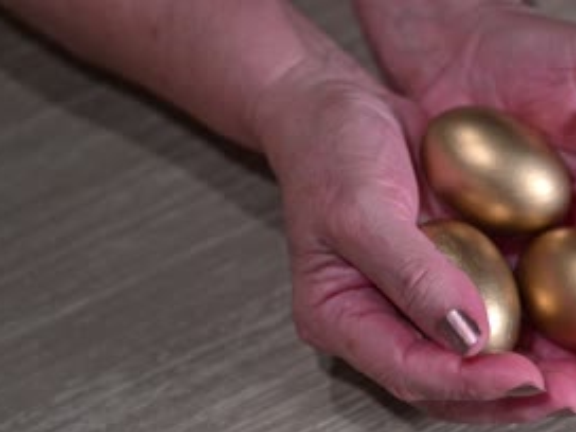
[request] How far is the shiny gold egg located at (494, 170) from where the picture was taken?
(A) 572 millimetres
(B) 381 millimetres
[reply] A
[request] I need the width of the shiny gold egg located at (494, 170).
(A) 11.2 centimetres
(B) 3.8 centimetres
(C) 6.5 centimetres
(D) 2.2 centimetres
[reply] B
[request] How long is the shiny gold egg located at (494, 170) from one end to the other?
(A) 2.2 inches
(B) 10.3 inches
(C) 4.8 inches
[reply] A
